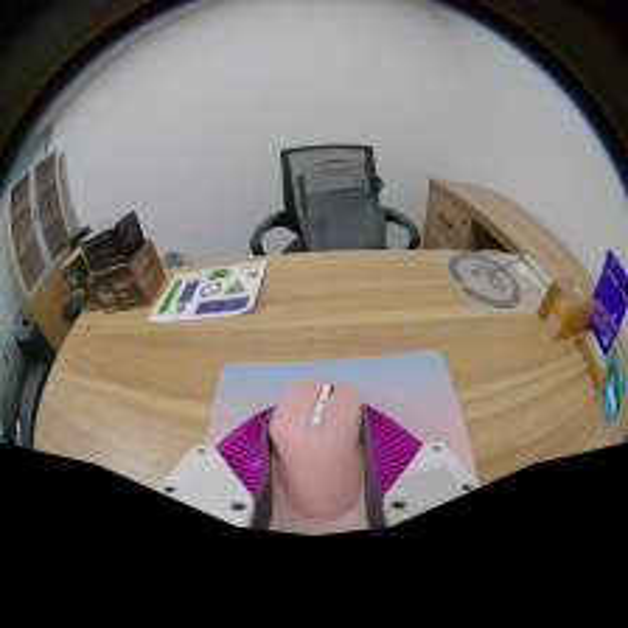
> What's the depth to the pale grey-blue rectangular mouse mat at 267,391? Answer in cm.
Around 25.1 cm.
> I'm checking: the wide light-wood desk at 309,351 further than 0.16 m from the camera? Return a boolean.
True
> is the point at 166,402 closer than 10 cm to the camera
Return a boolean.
False
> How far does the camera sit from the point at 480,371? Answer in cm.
Around 24.1 cm.
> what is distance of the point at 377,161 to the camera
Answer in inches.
Around 49.4 in.
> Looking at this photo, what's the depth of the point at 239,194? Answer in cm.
Around 140.4 cm.
